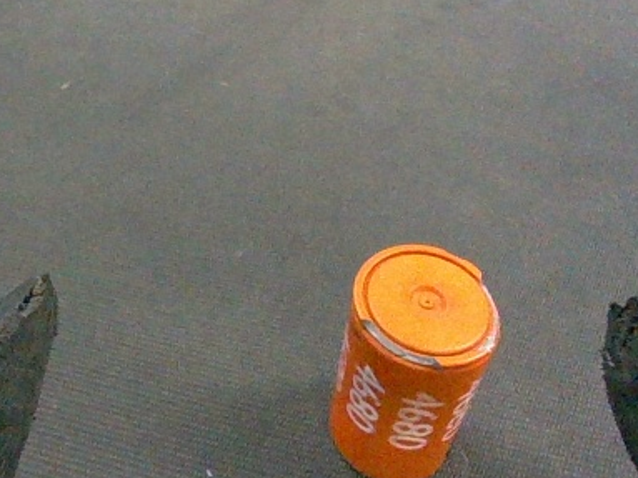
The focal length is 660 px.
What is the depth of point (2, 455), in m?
0.087
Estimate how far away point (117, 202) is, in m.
0.348
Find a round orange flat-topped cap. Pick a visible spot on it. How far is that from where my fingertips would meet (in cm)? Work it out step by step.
Where the fingertips would meet: at (301, 304), depth: about 10.1 cm
Round orange flat-topped cap: at (423, 293), depth: about 20.4 cm
Forward = object depth - fingertip depth = 20.4 - 10.1 = 10.3 cm
Right of the fingertips: about 4.7 cm
Down from the fingertips: about 2.0 cm
Total distance = sqrt(forward^2 + right^2 + down^2) = sqrt(10.3^2 + 4.7^2 + 2.0^2) = 11.5 cm
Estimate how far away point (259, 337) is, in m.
0.283
